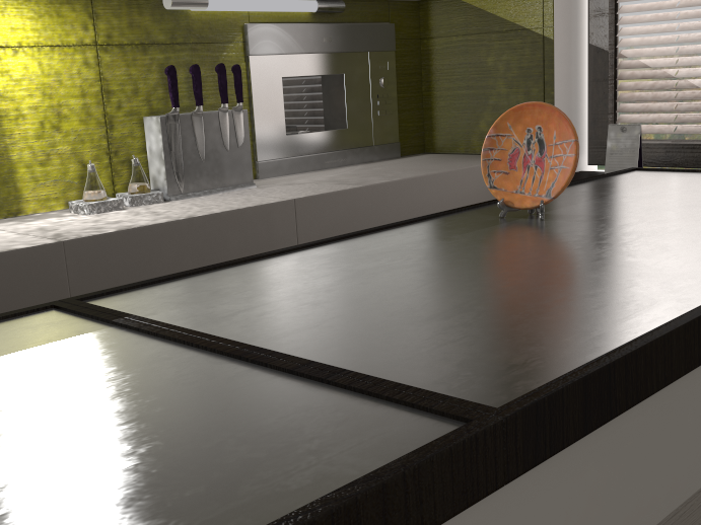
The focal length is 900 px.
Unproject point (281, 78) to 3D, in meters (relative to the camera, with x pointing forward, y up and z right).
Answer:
(2.82, 0.57, -0.21)

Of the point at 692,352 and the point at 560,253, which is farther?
the point at 560,253

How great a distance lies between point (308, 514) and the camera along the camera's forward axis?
524 millimetres

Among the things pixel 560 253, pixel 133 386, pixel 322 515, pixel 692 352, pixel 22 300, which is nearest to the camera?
pixel 322 515

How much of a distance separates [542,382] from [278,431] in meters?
0.22

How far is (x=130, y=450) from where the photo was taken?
64 centimetres

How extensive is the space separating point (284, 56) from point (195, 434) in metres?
2.29

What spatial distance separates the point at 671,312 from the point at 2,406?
64 cm

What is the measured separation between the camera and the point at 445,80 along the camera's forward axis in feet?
10.6

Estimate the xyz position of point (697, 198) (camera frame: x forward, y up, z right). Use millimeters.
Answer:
(1637, 117, 631)

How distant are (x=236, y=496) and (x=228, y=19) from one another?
2297 mm

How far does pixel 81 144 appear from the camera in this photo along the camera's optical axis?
2374mm

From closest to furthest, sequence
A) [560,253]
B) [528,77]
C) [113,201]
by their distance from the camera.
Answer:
[560,253], [113,201], [528,77]

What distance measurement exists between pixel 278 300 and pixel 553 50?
2125 mm

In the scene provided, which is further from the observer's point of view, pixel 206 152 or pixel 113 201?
pixel 206 152

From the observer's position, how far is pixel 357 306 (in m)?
1.01

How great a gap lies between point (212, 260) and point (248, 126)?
1.90ft

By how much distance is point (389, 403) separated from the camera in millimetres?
705

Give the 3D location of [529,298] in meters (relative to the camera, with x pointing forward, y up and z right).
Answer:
(1.00, -0.04, 0.20)

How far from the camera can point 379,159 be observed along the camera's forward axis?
125 inches

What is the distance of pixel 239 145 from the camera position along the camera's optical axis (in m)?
2.56

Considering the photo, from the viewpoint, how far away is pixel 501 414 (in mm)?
659

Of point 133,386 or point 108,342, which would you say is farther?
point 108,342
